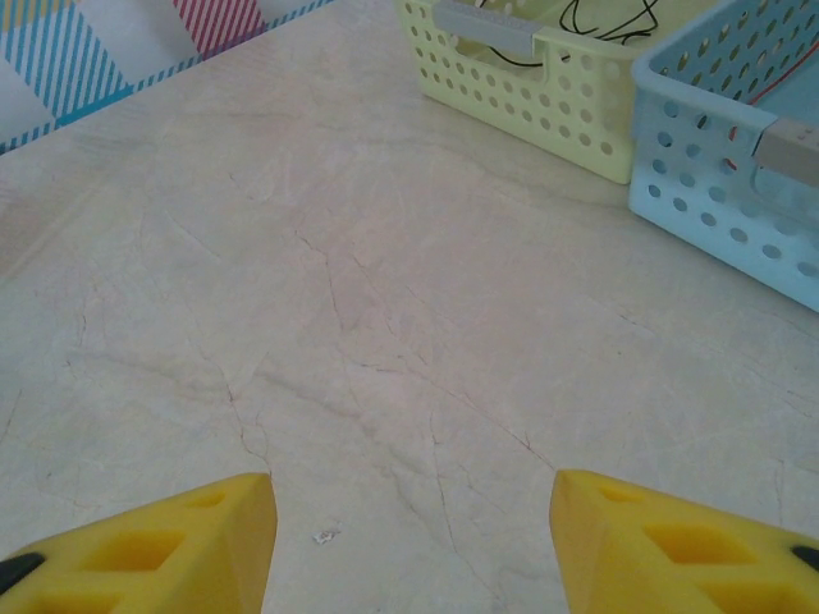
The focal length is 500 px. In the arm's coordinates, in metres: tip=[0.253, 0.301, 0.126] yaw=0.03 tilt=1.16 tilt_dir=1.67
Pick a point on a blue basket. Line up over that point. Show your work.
Blue basket: at (737, 70)
Where the gripper would land: (465, 607)
Error right in the image ≈ 0.167 m
Error up in the image ≈ 0.231 m
Image right, in the arm's axes = (cos(yaw), sin(yaw)) = (cos(0.03), sin(0.03)) = (1.000, 0.030)
Image up, in the arm's axes = (-sin(yaw), cos(yaw)) = (-0.030, 1.000)
Move = error right · image right + error up · image up = 0.167 · (1.000, 0.030) + 0.231 · (-0.030, 1.000) = (0.160, 0.236) m
New position = tip + move = (0.253, 0.301) + (0.160, 0.236) = (0.413, 0.537) m
Distance to move = √(0.160² + 0.236²) = 0.285 m
Already lined up (within 0.02 m)? 0.285 ≥ 0.02, so no
